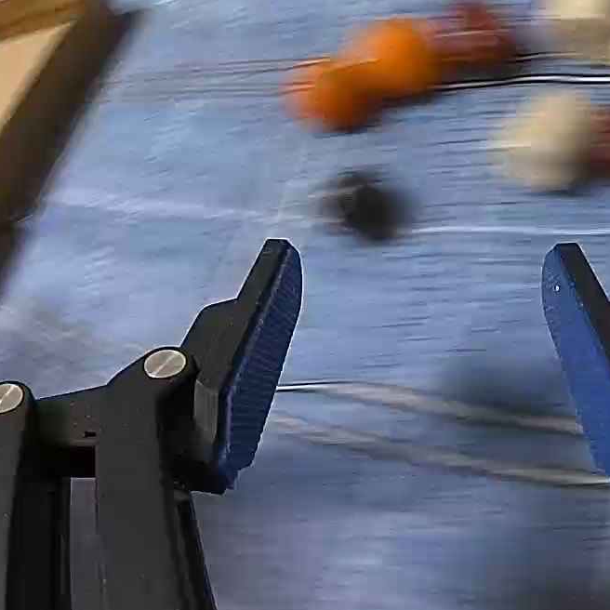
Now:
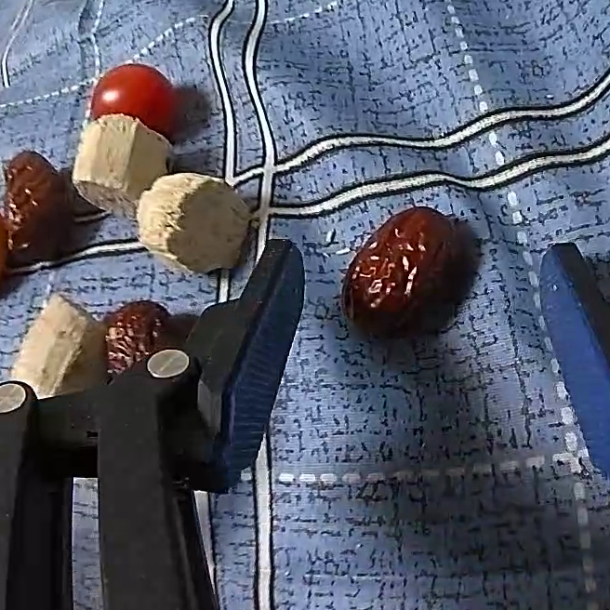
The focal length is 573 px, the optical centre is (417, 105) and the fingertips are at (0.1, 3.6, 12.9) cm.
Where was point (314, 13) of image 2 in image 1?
out of view
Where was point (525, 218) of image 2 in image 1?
out of view
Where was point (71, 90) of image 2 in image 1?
out of view
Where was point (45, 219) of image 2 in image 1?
[512, 44]
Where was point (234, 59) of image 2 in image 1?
out of view
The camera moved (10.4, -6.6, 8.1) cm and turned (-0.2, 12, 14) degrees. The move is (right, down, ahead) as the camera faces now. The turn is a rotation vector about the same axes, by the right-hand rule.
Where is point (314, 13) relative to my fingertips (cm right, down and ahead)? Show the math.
Match in image 1: out of view, so can't triangulate
Estimated depth ≈ 20.6 cm
Right of the camera = (x − centre x) × depth / focal length = (314 − 417) × 20.6 / 573 = -3.7 cm
Down from the camera = (y − centre y) × depth / focal length = (13 − 105) × 20.6 / 573 = -3.3 cm
From the fingertips = (right, down, depth) − fingertips = (-3.7, -3.3, 20.6) − (0.1, 3.6, 12.9) = (-3.8, -6.9, 7.7) cm
Is that point where the fingertips would close? no
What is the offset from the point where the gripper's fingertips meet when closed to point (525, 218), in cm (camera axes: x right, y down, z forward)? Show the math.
Match in image 1: out of view, so can't triangulate
Estimated depth ≈ 13.7 cm
Right of the camera ≈ 2.7 cm
Down from the camera ≈ 2.8 cm
From the fingertips = (right, down, depth) − fingertips = (2.7, 2.8, 13.7) − (0.1, 3.6, 12.9) = (2.6, -0.8, 0.8) cm
Is that point where the fingertips would close? maybe
